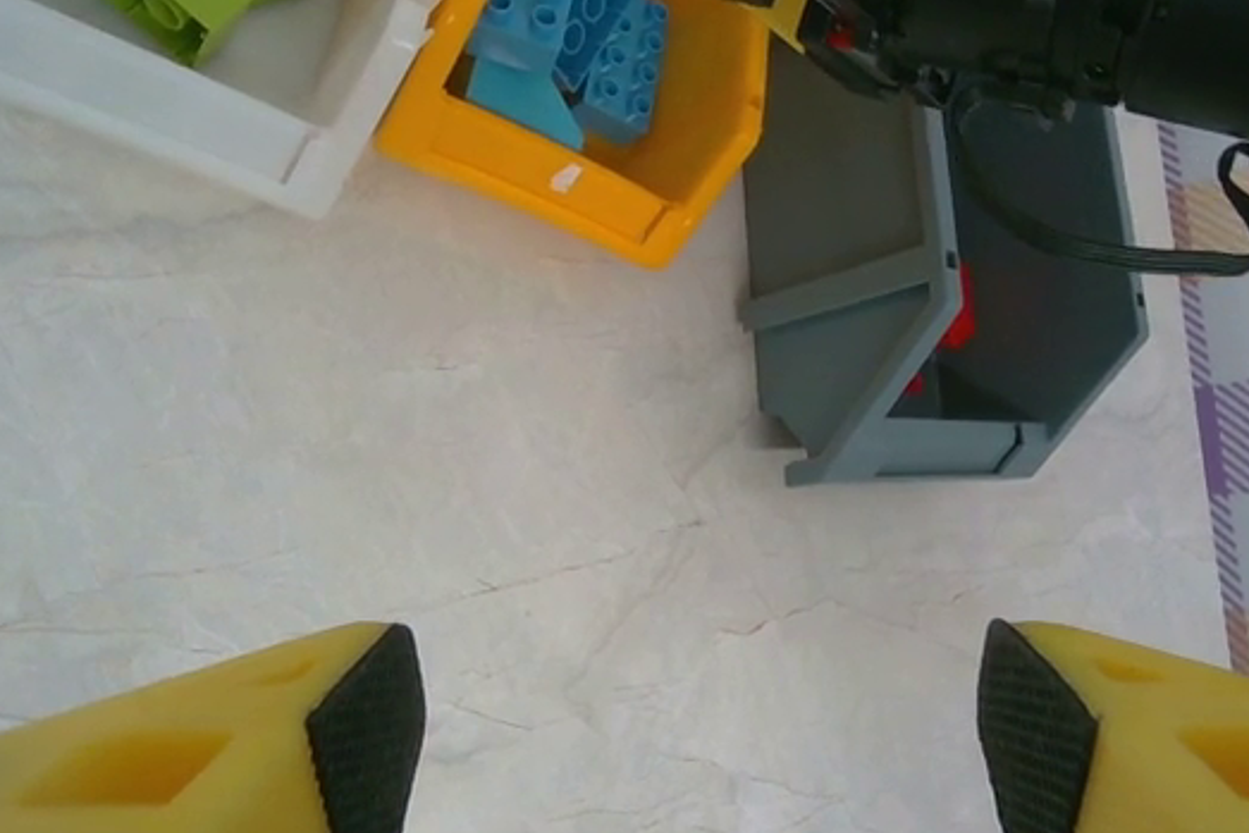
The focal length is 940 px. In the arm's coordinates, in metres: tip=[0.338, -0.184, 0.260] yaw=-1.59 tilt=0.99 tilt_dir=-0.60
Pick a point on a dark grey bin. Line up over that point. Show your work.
Dark grey bin: pixel (863, 254)
Going straight down, the gripper lands at: (168, 642)
Gap right in the image ~ 0.212 m
Gap up in the image ~ 0.147 m
Image right, in the arm's axes = (cos(yaw), sin(yaw)) = (cos(-1.59), sin(-1.59)) = (-0.019, -1.000)
Image up, in the arm's axes = (-sin(yaw), cos(yaw)) = (1.000, -0.019)
Move = gap right * image right + gap up * image up = 0.212 * (-0.019, -1.000) + 0.147 * (1.000, -0.019) = (0.143, -0.215) m
Target = tip + move = (0.338, -0.184) + (0.143, -0.215) = (0.481, -0.399) m
Distance to move = sqrt(0.143**2 + (-0.215)**2) = 0.258 m
Lined up already (within 0.02 m)? 0.258 >= 0.02, so no
